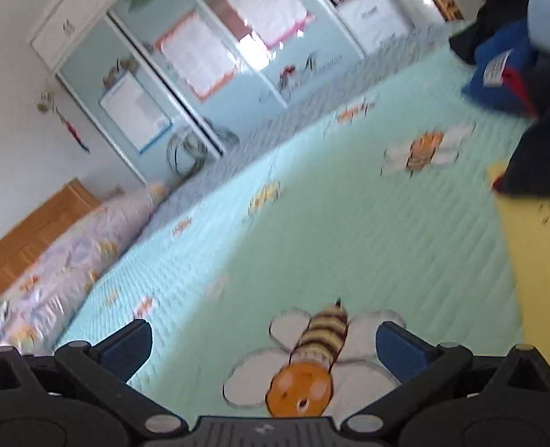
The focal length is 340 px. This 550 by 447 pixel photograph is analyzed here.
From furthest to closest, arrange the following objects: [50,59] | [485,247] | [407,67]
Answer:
[50,59]
[407,67]
[485,247]

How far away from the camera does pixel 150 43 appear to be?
235.2cm

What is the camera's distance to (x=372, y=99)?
2.562 feet

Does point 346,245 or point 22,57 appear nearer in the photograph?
point 346,245

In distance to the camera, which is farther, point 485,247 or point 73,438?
point 485,247

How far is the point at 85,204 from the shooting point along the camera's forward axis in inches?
80.28

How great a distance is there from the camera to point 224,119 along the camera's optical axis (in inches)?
103.59

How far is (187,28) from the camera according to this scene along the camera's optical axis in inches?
90.01

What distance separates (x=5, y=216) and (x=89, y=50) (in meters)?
1.621

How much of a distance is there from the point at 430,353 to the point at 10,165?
2487 mm

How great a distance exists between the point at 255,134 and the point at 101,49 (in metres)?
1.842

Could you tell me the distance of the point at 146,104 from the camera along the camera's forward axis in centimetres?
259.3

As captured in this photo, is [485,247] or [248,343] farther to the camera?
[248,343]

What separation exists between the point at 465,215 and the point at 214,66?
2.557 meters

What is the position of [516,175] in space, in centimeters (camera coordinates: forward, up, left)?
(22.7, 4.2, -19.5)

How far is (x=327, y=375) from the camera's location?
0.218m

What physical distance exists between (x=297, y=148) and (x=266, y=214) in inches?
12.03

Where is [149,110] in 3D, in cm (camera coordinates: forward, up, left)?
(262.1, 94.3, 102.9)

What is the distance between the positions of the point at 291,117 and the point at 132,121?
1849 mm

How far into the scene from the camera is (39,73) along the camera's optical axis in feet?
7.441

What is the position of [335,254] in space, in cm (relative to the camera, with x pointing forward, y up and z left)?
(34.3, -3.1, -6.1)

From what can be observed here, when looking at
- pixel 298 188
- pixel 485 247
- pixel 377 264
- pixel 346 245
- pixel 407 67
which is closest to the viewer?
pixel 485 247

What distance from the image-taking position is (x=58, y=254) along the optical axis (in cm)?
125.0
